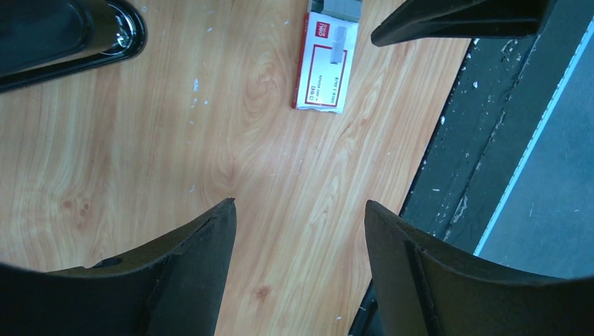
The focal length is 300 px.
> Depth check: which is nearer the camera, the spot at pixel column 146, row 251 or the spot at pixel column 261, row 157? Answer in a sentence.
Checking the spot at pixel column 146, row 251 against the spot at pixel column 261, row 157, the one with less depth is the spot at pixel column 146, row 251.
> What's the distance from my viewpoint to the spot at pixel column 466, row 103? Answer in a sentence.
Along the camera's viewing axis, the spot at pixel column 466, row 103 is 282 millimetres out.
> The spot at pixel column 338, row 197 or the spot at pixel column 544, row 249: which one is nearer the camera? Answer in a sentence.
The spot at pixel column 338, row 197 and the spot at pixel column 544, row 249 differ in depth, and the closer of them is the spot at pixel column 338, row 197.
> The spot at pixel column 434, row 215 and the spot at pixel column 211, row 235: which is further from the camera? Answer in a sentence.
Measured from the camera, the farther of the spot at pixel column 434, row 215 and the spot at pixel column 211, row 235 is the spot at pixel column 434, row 215.
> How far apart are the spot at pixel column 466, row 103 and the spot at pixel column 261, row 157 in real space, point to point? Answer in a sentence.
Measured point to point, the spot at pixel column 466, row 103 and the spot at pixel column 261, row 157 are 198 millimetres apart.
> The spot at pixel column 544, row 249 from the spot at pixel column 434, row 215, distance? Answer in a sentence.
The distance from the spot at pixel column 544, row 249 to the spot at pixel column 434, row 215 is 195 millimetres.
